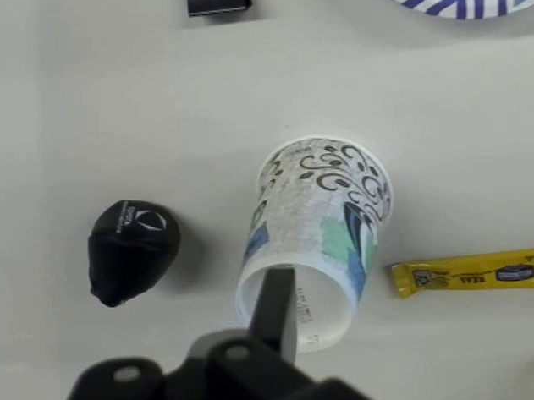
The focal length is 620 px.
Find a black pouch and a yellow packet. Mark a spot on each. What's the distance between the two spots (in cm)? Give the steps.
Black pouch: at (135, 230), depth ≈ 38.3 cm
Yellow packet: at (515, 268), depth ≈ 41.2 cm
Difference across the image ≈ 24.4 cm
Depth difference = 41.2 − 38.3 = 2.9 cm
Total distance = √(difference across the image² + depth difference²) = √(24.4² + 2.9²) = 24.6 cm
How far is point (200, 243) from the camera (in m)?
0.436
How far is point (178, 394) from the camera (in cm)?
11.2
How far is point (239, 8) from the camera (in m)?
0.332
